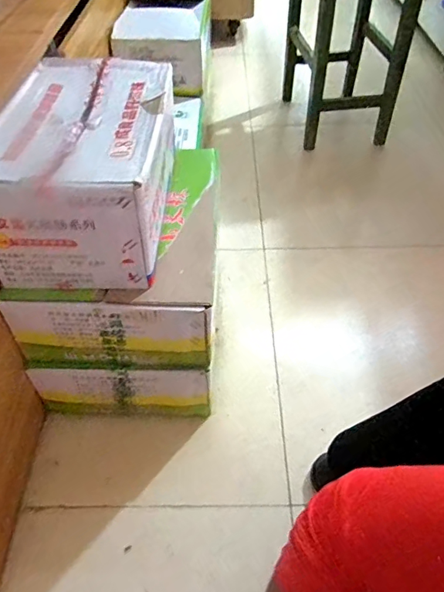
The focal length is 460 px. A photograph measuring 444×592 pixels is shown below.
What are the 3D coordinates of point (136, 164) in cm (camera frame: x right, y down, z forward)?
(-10.2, -15.6, 55.4)

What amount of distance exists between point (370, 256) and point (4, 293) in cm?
78.2

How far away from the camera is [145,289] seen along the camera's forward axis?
0.632 metres

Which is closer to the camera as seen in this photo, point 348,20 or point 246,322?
point 246,322

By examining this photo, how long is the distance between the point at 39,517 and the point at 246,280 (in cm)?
60.4

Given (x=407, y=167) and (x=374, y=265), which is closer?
(x=374, y=265)

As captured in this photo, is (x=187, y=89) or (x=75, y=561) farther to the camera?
(x=187, y=89)

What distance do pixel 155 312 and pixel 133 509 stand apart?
32.4 cm

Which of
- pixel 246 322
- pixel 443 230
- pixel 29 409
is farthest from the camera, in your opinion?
pixel 443 230

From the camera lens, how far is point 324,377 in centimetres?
85.6

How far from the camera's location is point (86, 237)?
22.41 inches

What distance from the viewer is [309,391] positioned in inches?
33.12

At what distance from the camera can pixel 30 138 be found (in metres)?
0.602

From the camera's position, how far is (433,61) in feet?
5.625

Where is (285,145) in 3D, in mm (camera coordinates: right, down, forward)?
(197, -464, 1447)

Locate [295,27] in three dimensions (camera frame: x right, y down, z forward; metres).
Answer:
(0.221, -0.809, 1.426)

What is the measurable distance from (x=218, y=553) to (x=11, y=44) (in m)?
0.912

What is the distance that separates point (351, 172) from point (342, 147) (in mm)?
77

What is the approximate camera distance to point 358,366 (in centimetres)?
86.6

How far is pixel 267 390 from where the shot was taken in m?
0.846

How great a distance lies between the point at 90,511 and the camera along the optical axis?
70.5 centimetres

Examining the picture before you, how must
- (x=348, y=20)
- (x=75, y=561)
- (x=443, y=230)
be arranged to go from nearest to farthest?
(x=75, y=561), (x=443, y=230), (x=348, y=20)

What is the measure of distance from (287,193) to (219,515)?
1.057m
